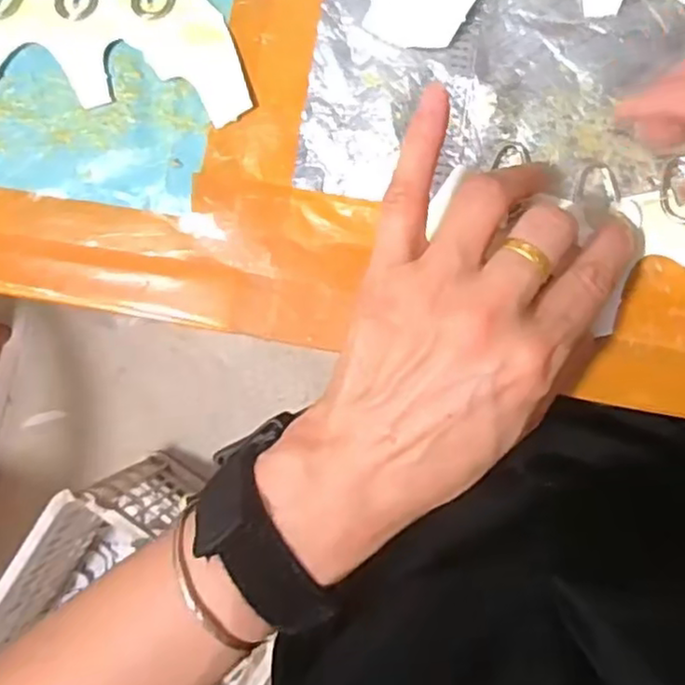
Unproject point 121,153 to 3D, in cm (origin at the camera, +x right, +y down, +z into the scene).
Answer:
(-9.8, -8.7, 30.1)

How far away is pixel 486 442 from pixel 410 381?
0.034 m

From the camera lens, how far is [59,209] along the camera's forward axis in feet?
1.005

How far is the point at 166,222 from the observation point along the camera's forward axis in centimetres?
30.0

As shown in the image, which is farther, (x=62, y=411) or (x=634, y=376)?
(x=62, y=411)

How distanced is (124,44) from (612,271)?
235mm

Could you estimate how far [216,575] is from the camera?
251 millimetres

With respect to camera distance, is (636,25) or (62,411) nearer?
(636,25)

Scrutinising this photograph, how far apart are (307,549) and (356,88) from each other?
184 millimetres

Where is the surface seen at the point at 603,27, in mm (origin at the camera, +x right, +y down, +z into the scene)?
(114, -137, 264)

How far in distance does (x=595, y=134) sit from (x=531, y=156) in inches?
1.12

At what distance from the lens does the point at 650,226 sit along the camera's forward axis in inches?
10.55

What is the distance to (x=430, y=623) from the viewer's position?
1.042 ft

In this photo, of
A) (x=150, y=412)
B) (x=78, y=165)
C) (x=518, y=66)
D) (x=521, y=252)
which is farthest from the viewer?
(x=150, y=412)

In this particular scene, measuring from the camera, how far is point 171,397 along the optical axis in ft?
3.344

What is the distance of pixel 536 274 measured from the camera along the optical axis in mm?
221

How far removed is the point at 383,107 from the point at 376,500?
159mm

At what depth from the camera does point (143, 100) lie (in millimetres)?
297

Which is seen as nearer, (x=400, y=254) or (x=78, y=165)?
(x=400, y=254)

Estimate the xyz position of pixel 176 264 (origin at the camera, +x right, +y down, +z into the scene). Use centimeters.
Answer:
(-7.1, -3.7, 30.0)

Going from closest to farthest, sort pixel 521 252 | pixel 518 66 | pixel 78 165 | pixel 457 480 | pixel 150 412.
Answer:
pixel 521 252 < pixel 457 480 < pixel 518 66 < pixel 78 165 < pixel 150 412

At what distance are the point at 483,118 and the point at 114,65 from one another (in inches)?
6.63

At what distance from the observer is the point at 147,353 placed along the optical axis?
101.7cm
